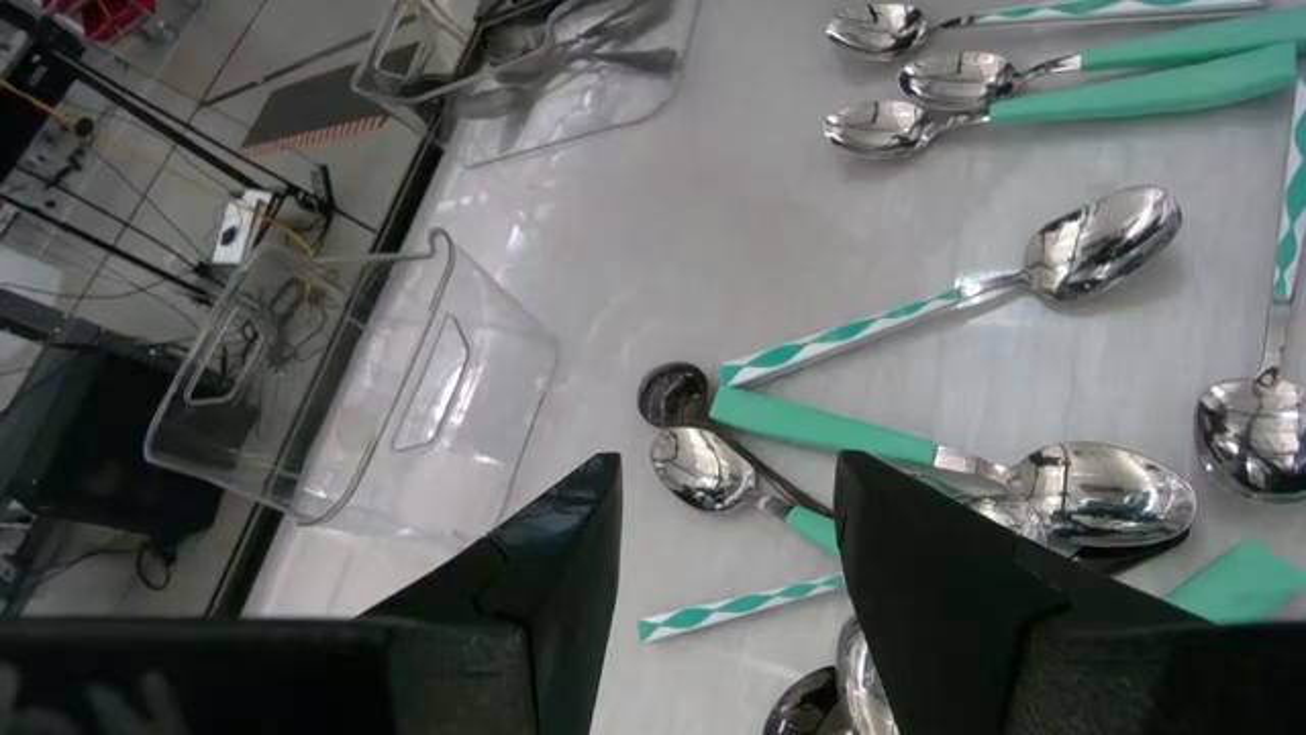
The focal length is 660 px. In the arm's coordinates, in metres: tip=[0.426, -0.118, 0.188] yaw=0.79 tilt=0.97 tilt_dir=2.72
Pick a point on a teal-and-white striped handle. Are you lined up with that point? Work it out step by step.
Teal-and-white striped handle: pixel (674, 623)
Going straight down, the gripper lands at: (909, 641)
Error right in the picture ≈ -0.099 m
Error up in the picture ≈ 0.015 m
Picture right, in the arm's axes = (cos(yaw), sin(yaw)) = (cos(0.79), sin(0.79)) = (0.704, 0.710)
Picture up, in the arm's axes = (-sin(yaw), cos(yaw)) = (-0.710, 0.704)
Move = error right × picture right + error up × picture up = -0.099 × (0.704, 0.710) + 0.015 × (-0.710, 0.704) = (-0.080, -0.060) m
Goal = tip + move = (0.426, -0.118) + (-0.080, -0.060) = (0.346, -0.178) m
Length of the move = √((-0.080)² + (-0.060)²) = 0.100 m
Lined up (within 0.02 m)? 0.100 ≥ 0.02, so no
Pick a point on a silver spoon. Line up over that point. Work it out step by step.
Silver spoon: pixel (705, 472)
Going straight down, the gripper lands at: (909, 641)
Error right in the picture ≈ -0.077 m
Error up in the picture ≈ 0.080 m
Picture right, in the arm's axes = (cos(yaw), sin(yaw)) = (cos(0.79), sin(0.79)) = (0.704, 0.710)
Picture up, in the arm's axes = (-sin(yaw), cos(yaw)) = (-0.710, 0.704)
Move = error right × picture right + error up × picture up = -0.077 × (0.704, 0.710) + 0.080 × (-0.710, 0.704) = (-0.111, 0.002) m
Goal = tip + move = (0.426, -0.118) + (-0.111, 0.002) = (0.315, -0.116) m
Length of the move = √((-0.111)² + 0.002²) = 0.111 m
Lined up to begin with (within 0.02 m)? 0.111 ≥ 0.02, so no
